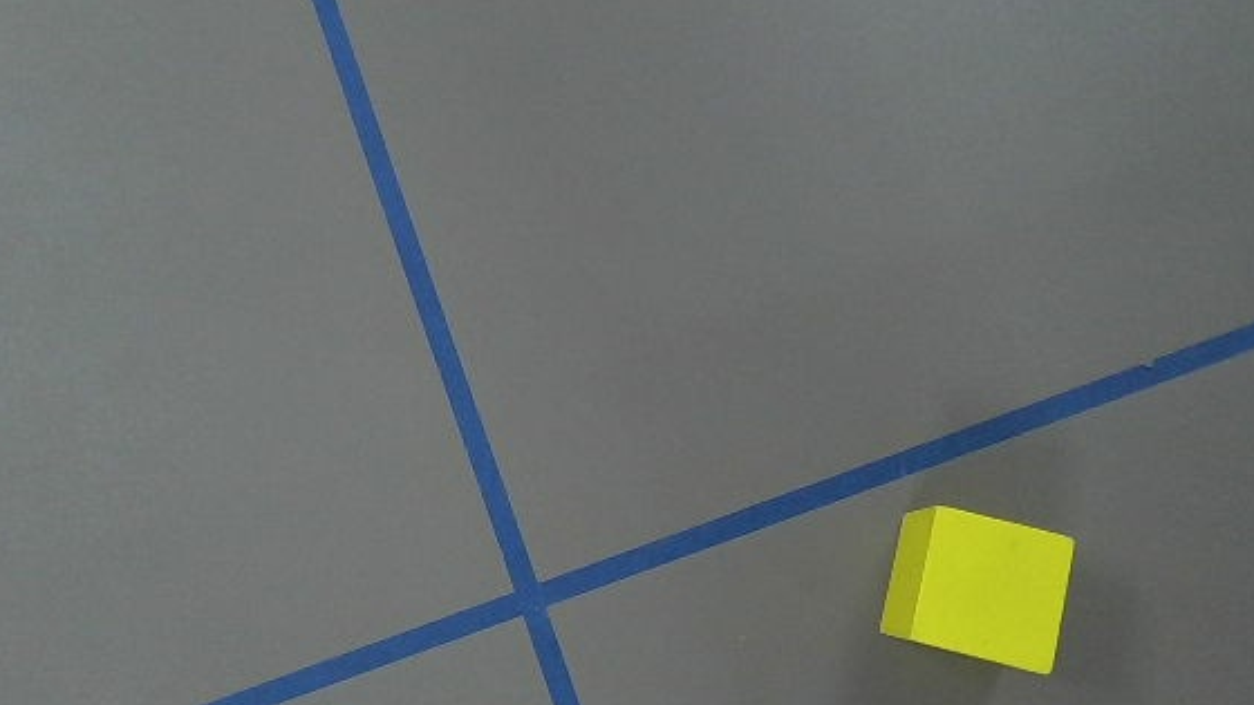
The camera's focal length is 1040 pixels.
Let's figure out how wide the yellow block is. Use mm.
roughly 60 millimeters
